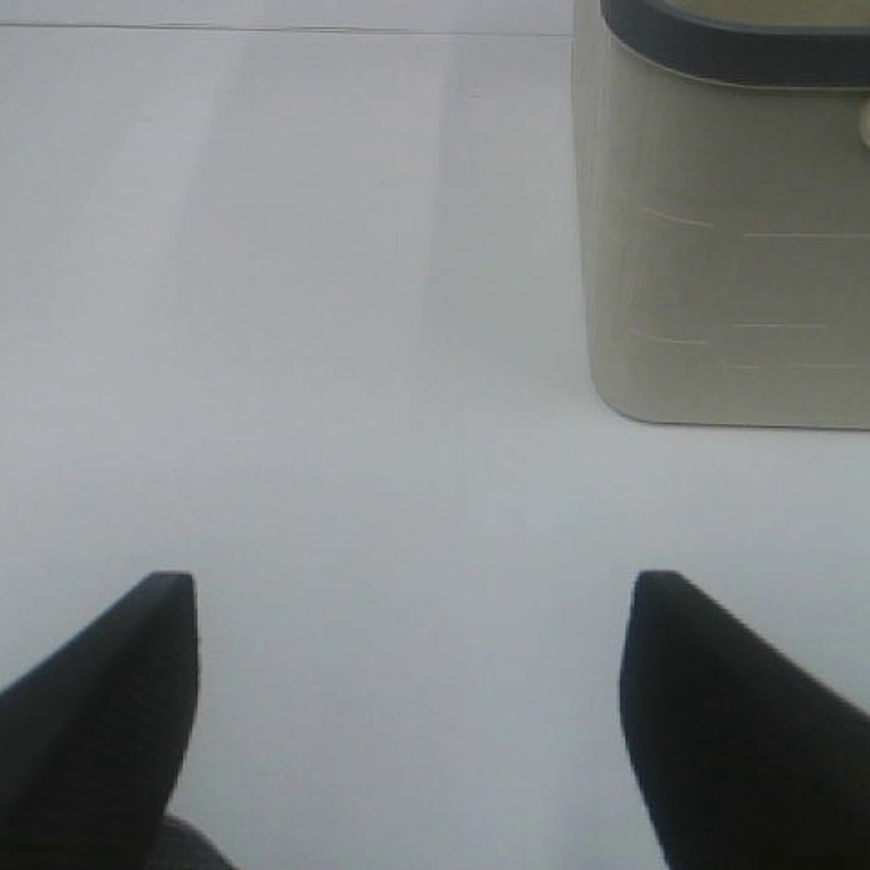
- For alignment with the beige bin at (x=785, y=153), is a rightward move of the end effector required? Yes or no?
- Yes
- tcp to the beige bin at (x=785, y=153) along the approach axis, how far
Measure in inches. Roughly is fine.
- Roughly 8 in
